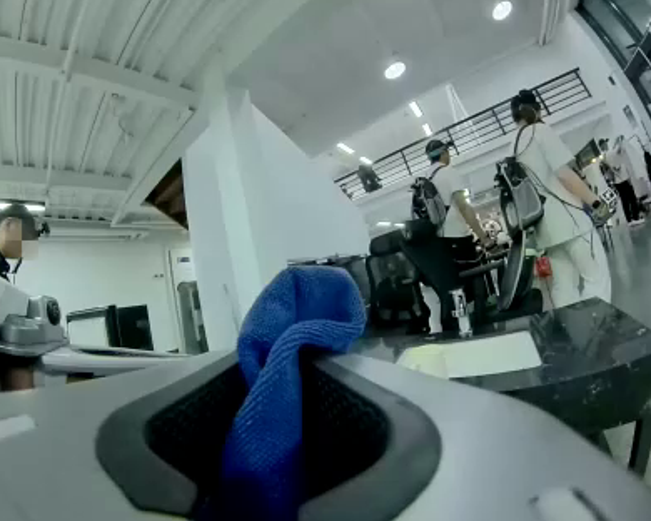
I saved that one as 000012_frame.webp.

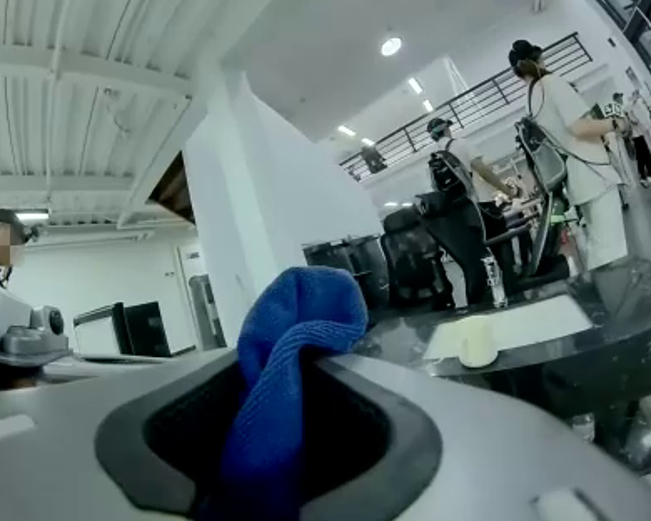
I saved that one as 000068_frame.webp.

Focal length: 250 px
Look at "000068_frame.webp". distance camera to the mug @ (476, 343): 1.7ft
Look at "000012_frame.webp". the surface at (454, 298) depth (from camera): 3.0ft
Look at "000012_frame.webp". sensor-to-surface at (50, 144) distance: 3.8ft
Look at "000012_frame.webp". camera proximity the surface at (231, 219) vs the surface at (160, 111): The surface at (231, 219)
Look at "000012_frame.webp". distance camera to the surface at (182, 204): 9.5ft
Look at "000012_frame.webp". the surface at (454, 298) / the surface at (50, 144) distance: 9.4ft
